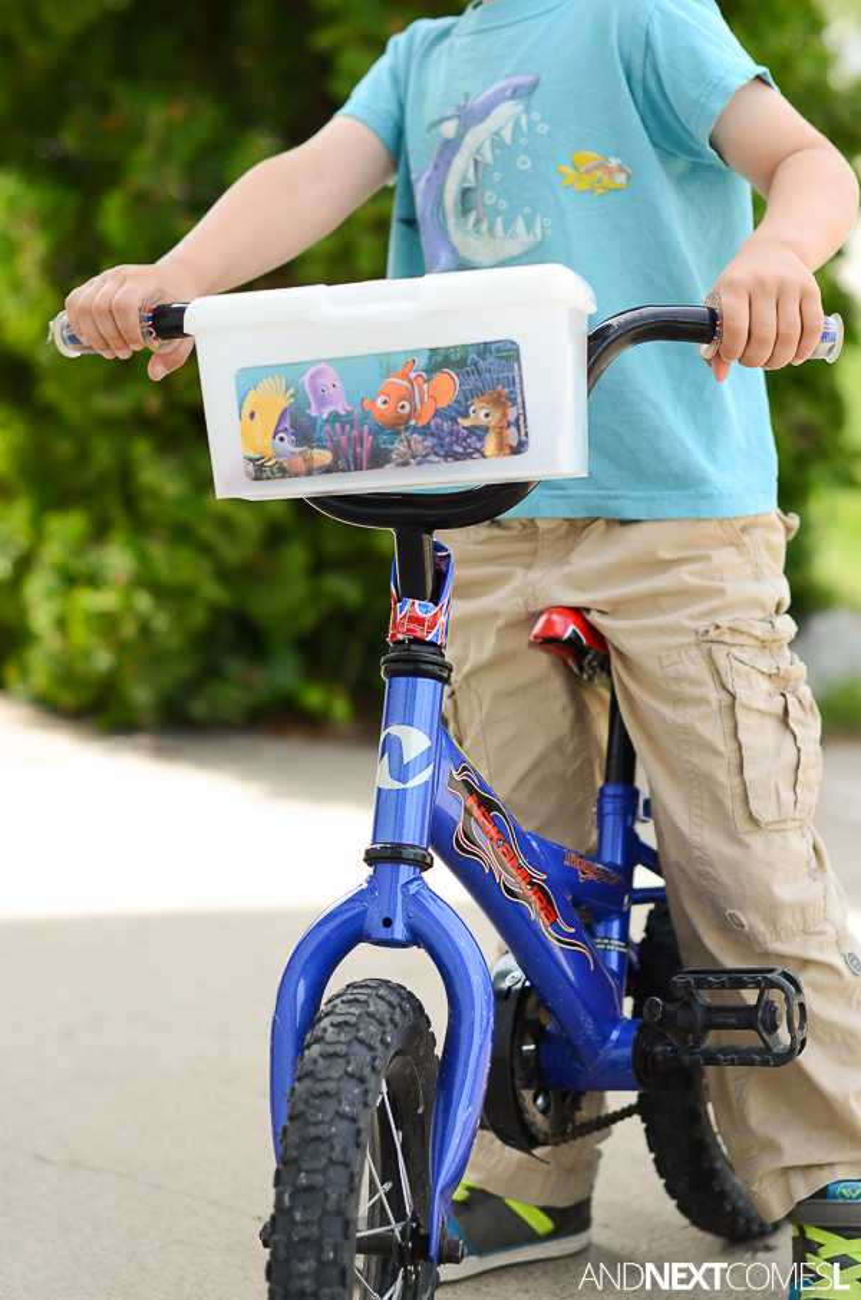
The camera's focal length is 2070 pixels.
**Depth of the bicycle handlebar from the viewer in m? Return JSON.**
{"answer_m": 1.24}

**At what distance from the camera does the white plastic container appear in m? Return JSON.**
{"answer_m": 1.18}

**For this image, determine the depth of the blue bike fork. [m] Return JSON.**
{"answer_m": 1.23}

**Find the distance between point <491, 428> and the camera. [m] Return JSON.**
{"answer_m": 1.16}

